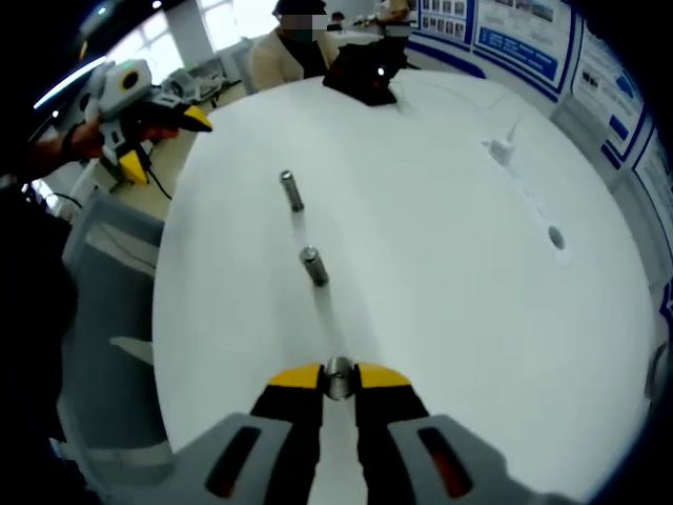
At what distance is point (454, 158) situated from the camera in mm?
285

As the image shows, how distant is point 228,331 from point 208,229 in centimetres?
14.7

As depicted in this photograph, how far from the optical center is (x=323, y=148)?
0.31 m

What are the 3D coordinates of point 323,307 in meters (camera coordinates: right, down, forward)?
(-0.016, 0.045, 0.205)

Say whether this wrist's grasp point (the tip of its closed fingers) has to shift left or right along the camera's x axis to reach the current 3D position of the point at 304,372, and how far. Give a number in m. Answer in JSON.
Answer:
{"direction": "left", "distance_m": 0.020}

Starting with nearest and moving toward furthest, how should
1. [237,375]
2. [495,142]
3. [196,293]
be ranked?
[237,375] < [196,293] < [495,142]

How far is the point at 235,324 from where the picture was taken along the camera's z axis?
8.00 inches

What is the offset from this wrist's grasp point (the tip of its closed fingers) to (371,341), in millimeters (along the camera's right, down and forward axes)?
(24, 11, 62)

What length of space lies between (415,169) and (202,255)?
0.31m

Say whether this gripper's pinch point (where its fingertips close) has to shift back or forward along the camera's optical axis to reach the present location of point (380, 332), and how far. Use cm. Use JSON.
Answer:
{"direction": "forward", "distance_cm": 6.4}

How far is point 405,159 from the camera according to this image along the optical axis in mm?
287

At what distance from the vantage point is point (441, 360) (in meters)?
0.17

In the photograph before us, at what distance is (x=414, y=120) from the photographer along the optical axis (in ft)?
1.11

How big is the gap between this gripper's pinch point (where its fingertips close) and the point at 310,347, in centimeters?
7.3

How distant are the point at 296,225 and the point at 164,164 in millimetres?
2875

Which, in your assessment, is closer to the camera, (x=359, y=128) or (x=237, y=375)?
(x=237, y=375)

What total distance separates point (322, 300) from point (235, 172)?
0.26 meters

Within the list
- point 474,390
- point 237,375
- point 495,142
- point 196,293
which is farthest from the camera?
point 495,142

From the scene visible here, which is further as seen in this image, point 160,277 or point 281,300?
point 160,277

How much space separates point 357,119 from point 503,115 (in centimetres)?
42.4

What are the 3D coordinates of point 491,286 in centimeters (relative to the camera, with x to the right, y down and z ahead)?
(16.2, 2.8, 19.6)

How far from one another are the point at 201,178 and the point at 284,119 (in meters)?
0.20

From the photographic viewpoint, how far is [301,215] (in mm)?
256

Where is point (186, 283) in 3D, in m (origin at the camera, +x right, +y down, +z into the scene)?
(-0.194, 0.029, 0.230)

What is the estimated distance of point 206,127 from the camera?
0.609ft

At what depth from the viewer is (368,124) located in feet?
1.11

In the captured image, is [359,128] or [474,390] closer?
[474,390]
